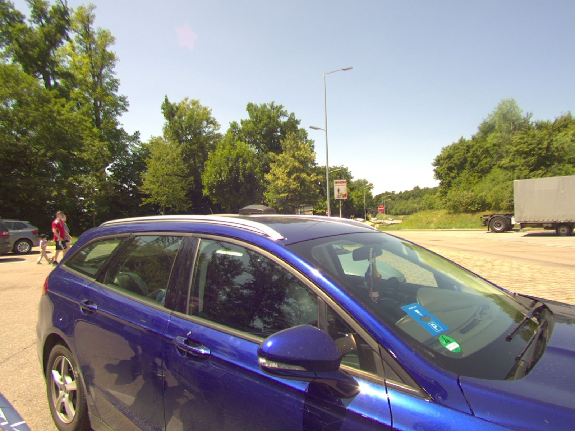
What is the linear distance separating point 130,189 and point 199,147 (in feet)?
43.3

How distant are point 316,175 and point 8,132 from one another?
77.8 feet

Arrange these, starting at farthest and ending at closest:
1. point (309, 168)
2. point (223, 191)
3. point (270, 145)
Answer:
point (270, 145) → point (223, 191) → point (309, 168)

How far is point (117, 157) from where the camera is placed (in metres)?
39.2

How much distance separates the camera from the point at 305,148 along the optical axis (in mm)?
24468

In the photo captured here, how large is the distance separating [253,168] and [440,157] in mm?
27962

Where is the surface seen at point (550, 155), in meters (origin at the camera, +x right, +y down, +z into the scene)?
(25.65, -5.69, 36.05)

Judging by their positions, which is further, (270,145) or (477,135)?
(270,145)

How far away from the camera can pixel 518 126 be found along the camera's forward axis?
43.0 meters

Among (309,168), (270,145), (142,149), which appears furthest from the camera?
(270,145)

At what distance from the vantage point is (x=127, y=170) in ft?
123

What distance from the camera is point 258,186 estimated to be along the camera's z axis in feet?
123

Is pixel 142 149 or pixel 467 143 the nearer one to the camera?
pixel 142 149

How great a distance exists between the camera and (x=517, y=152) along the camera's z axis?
38.7m

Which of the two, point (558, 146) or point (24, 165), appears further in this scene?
point (558, 146)

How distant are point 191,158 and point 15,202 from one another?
73.1 feet

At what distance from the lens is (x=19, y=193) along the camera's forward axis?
926 inches

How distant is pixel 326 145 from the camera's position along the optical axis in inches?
1075

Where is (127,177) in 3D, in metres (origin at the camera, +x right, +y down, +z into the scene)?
(-16.71, -3.82, 36.80)

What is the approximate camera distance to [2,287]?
7.87 metres

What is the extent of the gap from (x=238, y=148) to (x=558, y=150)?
30858mm

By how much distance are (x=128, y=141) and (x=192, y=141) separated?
823 centimetres

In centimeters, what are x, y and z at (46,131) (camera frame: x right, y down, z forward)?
(-1952, -662, 2825)
